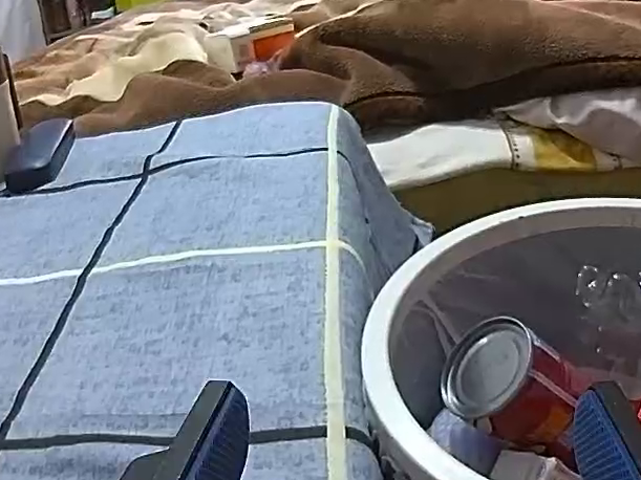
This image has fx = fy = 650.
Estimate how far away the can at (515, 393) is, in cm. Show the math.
Real size ≈ 4.4 cm
Endpoints: (494, 433), (543, 343)
Size in the image = √((543 − 494)² + (433 − 343)²) = 102 px
Distance = focal length × real size / size in the image = 650 × 4.4 / 102 = 28.0 cm
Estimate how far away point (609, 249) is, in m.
0.363
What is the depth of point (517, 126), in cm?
80.2
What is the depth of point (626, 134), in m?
0.724
